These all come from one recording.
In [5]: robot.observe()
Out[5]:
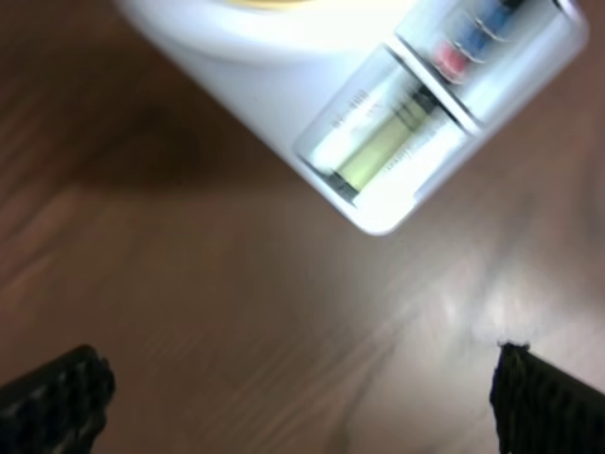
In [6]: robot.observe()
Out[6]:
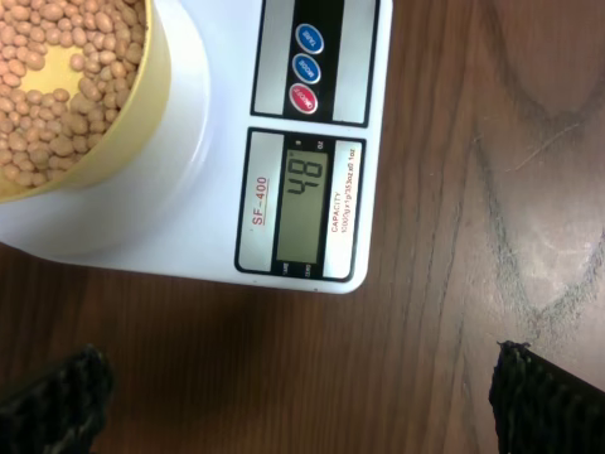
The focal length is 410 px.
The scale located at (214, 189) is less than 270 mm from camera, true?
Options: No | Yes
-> Yes
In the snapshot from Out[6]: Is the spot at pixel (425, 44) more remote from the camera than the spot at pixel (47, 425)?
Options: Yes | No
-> Yes
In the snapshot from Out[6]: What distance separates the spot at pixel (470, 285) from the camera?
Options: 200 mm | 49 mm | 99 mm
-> 200 mm
